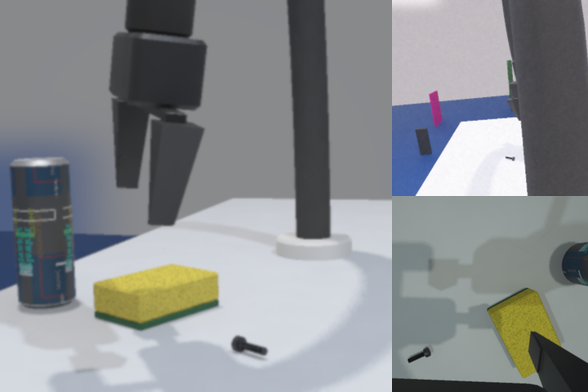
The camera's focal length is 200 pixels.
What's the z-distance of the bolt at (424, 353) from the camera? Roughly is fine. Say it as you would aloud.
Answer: twenty-five centimetres
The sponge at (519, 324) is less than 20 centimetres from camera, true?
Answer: nope
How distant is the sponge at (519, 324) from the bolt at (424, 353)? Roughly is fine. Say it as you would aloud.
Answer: twelve centimetres
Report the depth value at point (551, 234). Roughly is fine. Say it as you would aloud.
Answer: twenty-six centimetres
